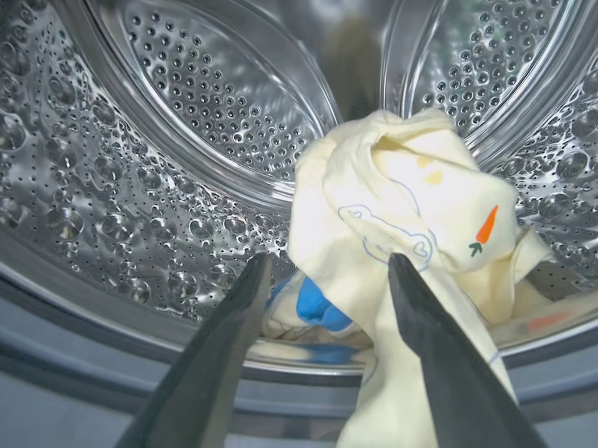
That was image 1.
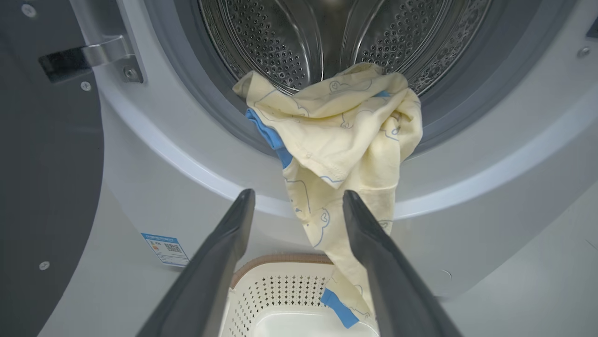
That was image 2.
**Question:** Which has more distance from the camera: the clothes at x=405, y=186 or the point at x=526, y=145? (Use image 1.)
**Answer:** The farther one is the point at x=526, y=145.

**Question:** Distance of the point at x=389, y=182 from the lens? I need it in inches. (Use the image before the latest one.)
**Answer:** Roughly 6.2 inches.

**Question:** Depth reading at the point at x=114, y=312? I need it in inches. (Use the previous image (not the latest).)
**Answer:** It's about 6.5 inches away.

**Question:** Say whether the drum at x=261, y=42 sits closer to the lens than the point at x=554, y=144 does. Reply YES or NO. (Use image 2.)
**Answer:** NO

